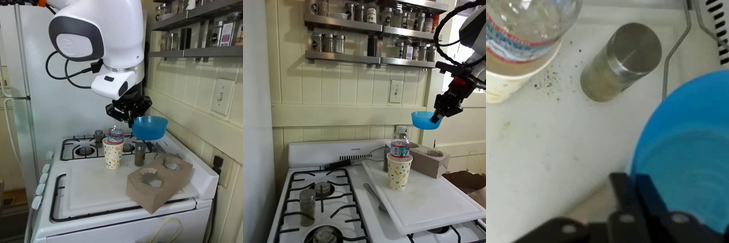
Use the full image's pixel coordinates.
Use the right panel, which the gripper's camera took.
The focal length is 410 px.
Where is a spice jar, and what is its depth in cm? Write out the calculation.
Location: (619, 61)
Edge pixels: (603, 47), (637, 80)
Size in the image = sqrt((637 - 603)**2 + (80 - 47)**2) = 47 px
Real size ~ 3.9 cm
Depth = focal length * real size / size in the image = 410 * 3.9 / 47 = 34.0 cm
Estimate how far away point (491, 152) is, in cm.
38.4
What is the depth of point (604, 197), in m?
0.387
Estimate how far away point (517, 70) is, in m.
0.283
